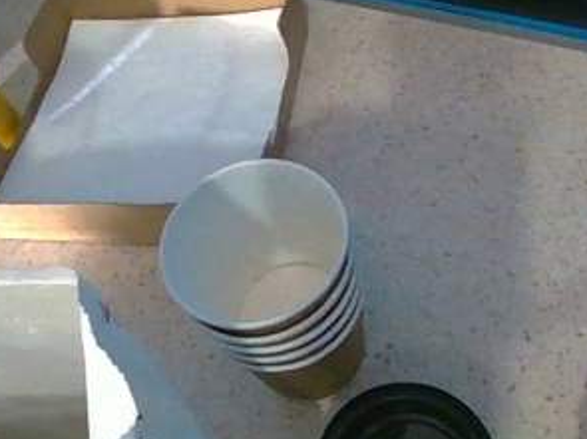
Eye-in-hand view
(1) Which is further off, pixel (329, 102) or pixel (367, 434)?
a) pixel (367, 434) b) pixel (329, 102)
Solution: b) pixel (329, 102)
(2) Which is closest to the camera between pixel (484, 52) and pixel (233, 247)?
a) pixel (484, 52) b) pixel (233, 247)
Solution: b) pixel (233, 247)
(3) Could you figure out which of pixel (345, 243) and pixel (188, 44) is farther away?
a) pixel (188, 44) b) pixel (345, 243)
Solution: a) pixel (188, 44)
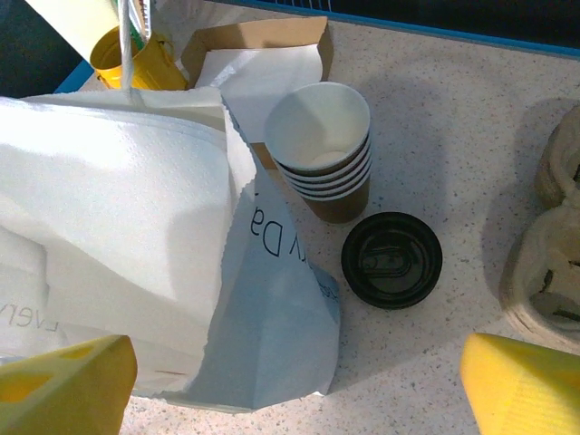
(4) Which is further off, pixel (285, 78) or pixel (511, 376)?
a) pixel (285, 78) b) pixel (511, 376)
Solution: a) pixel (285, 78)
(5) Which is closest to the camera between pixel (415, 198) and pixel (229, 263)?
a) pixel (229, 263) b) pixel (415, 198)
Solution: a) pixel (229, 263)
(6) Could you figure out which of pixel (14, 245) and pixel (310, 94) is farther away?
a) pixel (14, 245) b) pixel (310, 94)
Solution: b) pixel (310, 94)
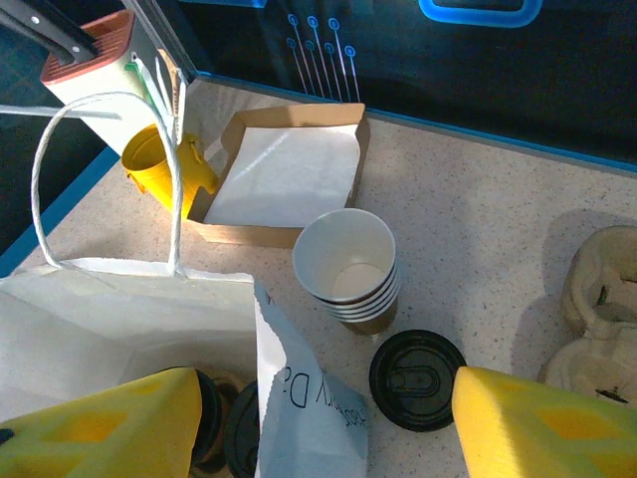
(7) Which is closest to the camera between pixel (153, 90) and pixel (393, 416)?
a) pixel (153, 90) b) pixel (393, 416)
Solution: b) pixel (393, 416)
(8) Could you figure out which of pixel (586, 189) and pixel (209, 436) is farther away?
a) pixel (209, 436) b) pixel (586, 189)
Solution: b) pixel (586, 189)
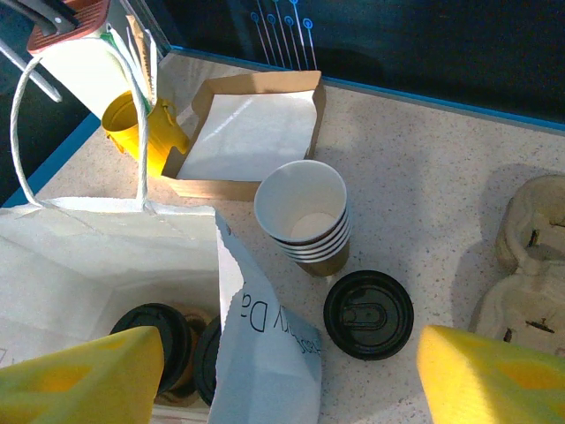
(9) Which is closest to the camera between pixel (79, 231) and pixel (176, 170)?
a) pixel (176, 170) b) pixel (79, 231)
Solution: b) pixel (79, 231)
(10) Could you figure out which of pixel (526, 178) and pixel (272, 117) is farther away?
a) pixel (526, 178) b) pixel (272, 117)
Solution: b) pixel (272, 117)
